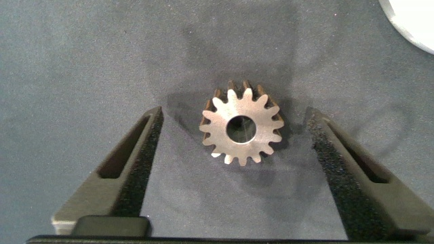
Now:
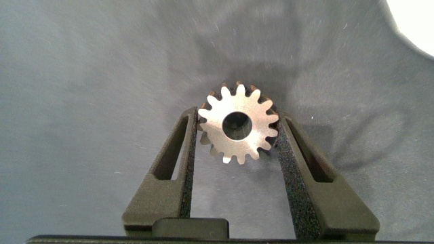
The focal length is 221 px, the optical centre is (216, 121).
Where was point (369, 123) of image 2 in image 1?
[359, 120]
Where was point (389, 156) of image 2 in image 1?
[378, 154]
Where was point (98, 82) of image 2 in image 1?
[66, 75]
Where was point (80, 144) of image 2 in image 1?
[50, 144]
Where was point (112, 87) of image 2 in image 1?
[82, 82]
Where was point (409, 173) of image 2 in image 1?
[397, 172]
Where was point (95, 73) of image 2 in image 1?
[62, 66]
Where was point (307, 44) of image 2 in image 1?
[295, 35]
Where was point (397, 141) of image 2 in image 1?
[387, 139]
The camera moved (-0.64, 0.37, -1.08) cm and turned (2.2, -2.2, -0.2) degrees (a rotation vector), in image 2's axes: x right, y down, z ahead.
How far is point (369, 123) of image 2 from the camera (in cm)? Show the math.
Same point in image 1: (359, 120)
Lens distortion: small
Corrected for the turn = (359, 120) rotated by (-2.2, 2.2, 0.2) degrees = (371, 129)
Disparity in y = 129 - 123 = 6 px, too small to triangulate
Depth ≈ 14.4 cm
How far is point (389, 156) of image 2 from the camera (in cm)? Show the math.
Same point in image 1: (378, 154)
Lens distortion: small
Corrected for the turn = (378, 154) rotated by (-2.2, 2.2, 0.2) degrees = (392, 164)
Disparity in y = 164 - 156 = 8 px, too small to triangulate
Depth ≈ 15.0 cm
